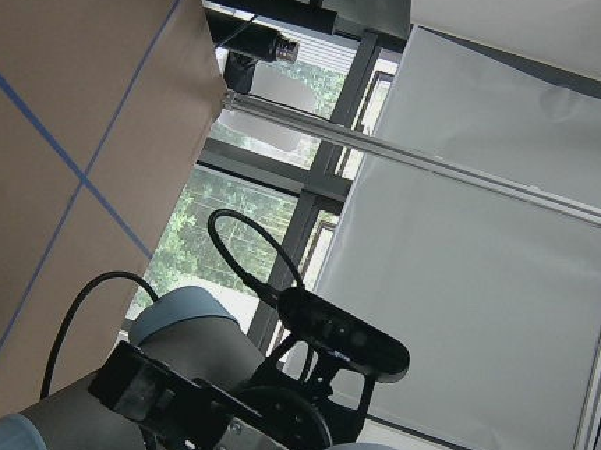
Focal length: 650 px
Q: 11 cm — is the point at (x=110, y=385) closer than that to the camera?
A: no
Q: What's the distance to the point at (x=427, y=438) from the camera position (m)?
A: about 2.424 m
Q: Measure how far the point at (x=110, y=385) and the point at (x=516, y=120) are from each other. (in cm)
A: about 288.7 cm
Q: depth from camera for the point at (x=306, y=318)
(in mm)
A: about 390 mm
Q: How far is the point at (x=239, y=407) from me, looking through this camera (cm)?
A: about 29.2 cm
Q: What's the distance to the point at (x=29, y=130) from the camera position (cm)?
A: about 79.8 cm
